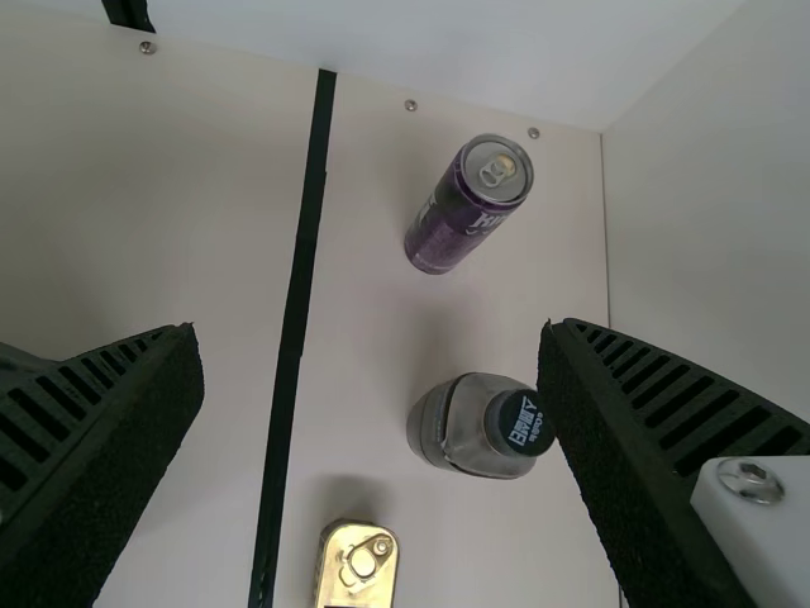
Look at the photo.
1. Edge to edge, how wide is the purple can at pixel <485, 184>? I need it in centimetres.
5.2 centimetres
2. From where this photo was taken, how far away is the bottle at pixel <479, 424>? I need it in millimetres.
305 millimetres
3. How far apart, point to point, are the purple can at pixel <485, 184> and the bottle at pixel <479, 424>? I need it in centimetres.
15.8 centimetres
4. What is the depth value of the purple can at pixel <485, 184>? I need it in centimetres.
33.5 centimetres
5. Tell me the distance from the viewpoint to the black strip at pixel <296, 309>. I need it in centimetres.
43.4 centimetres
